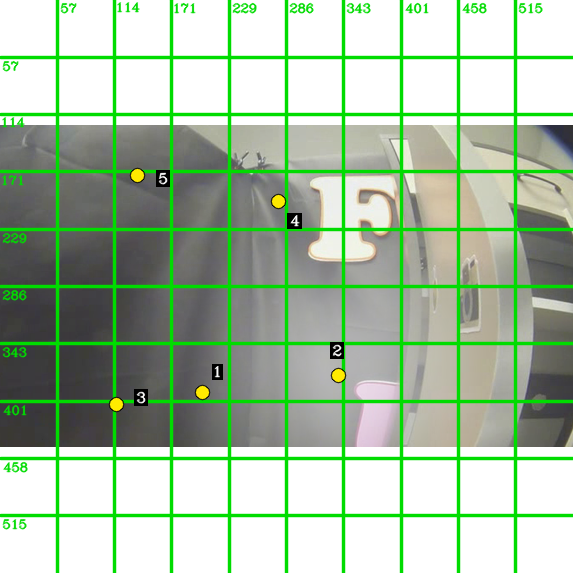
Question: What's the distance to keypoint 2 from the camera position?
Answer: 750mm

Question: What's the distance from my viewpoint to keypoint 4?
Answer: 990mm

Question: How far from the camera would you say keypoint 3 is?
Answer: 336mm

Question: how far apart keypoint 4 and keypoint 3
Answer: 908mm

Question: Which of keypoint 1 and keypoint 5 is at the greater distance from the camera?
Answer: Keypoint 1

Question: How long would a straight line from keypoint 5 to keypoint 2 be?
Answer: 788mm

